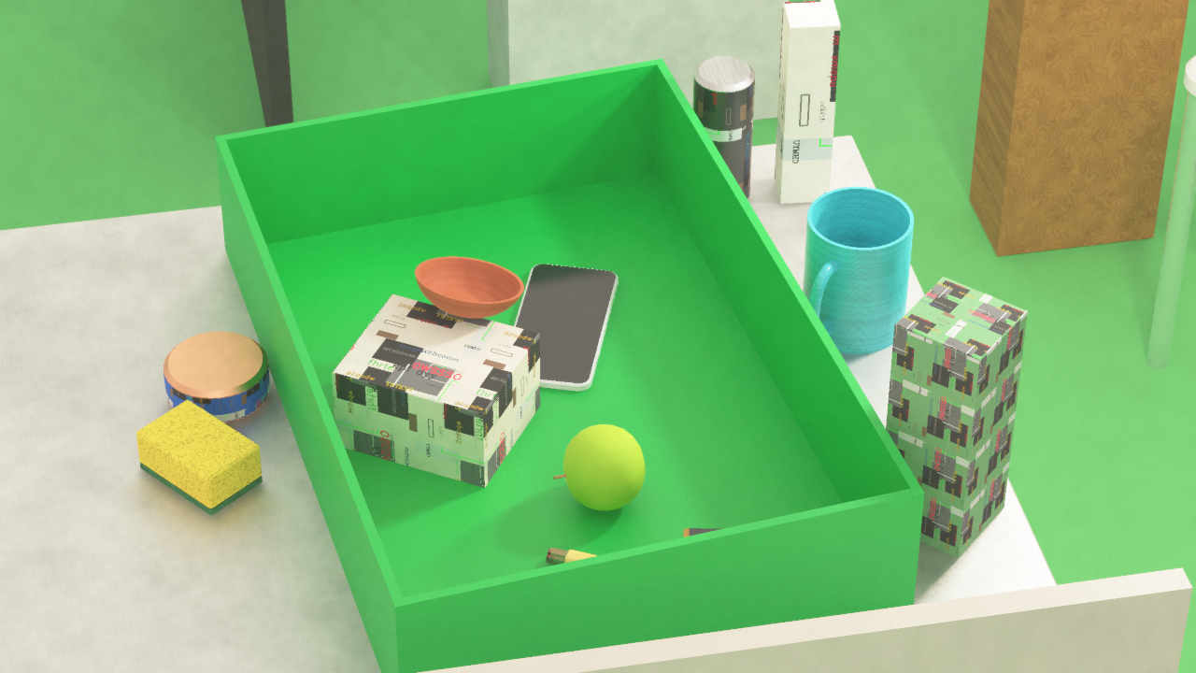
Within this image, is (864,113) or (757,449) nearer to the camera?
(757,449)

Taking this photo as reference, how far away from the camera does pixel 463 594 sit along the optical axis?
6.996 feet

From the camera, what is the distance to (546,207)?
105.67 inches

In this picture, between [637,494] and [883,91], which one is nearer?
[637,494]

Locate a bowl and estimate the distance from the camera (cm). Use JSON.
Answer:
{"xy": [468, 286], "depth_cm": 247.5}

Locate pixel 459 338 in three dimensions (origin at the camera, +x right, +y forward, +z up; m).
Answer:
(-0.111, 2.417, -0.002)

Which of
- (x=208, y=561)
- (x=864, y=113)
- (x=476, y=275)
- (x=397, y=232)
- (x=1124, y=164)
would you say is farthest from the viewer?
(x=864, y=113)

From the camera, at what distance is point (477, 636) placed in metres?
2.162

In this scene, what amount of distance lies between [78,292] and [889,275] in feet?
2.274

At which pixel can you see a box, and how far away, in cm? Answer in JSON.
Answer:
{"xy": [957, 407], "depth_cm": 225.0}

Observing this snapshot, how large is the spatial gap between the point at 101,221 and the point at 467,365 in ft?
1.486

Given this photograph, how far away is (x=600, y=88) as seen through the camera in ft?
8.693

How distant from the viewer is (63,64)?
452.5 centimetres

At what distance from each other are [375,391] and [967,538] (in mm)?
476

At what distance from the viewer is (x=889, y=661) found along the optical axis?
6.667ft

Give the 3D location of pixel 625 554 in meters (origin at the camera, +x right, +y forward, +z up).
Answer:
(0.020, 2.162, -0.156)

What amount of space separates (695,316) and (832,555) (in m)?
0.393

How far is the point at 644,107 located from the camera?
8.785 ft

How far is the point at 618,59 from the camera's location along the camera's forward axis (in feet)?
14.106
